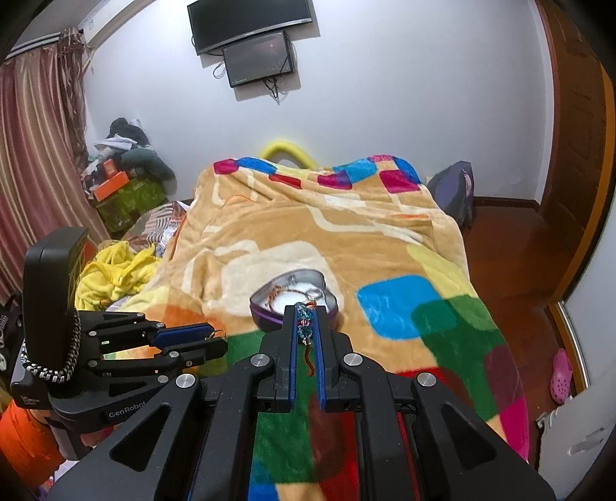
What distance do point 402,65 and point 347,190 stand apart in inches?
39.66

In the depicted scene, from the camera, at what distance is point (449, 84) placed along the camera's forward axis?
93.3 cm

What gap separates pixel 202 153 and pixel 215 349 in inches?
66.16

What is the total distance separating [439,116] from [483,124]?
13.75 inches

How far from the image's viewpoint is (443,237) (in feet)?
1.52

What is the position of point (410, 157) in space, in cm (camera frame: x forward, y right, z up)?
(130.8, 70.2, 62.2)

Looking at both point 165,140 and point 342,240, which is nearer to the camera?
point 342,240

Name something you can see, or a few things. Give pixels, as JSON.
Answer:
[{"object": "beaded red-cord bracelet", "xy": [304, 323]}]

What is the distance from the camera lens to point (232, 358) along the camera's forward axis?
0.812 ft

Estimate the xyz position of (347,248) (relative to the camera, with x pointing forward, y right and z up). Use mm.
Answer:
(380, 76, 11)

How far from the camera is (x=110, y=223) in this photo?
1.44 m

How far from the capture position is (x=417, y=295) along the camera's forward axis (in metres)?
0.28

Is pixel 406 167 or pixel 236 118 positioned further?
pixel 236 118

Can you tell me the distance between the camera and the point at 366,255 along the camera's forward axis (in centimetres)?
35.6

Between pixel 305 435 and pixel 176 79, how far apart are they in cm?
188.3

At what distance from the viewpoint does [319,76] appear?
1088 mm

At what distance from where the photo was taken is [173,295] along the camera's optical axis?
309 mm
